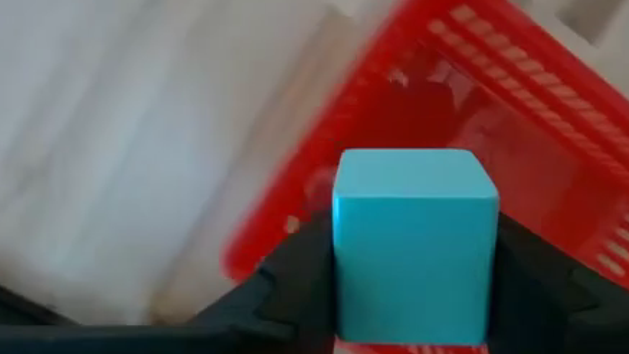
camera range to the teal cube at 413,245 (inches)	3.3
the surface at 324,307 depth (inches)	3.3
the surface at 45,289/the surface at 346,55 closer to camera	surface at 346,55
